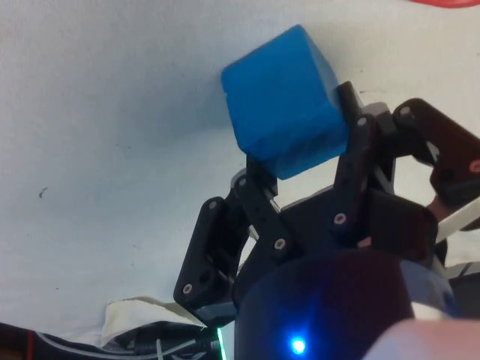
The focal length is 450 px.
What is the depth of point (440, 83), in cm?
28.3
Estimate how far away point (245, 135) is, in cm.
21.4
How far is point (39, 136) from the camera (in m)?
0.269
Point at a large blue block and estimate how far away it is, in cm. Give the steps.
Pixel: (289, 105)
Endpoints: (258, 48), (313, 167)
Apparent span = sqrt((313 - 258)^2 + (167 - 48)^2) = 131 px
Physical span: about 6.5 cm
Distance = focal length * physical span / apparent span = 450 * 6.5 / 131 = 22.3 cm
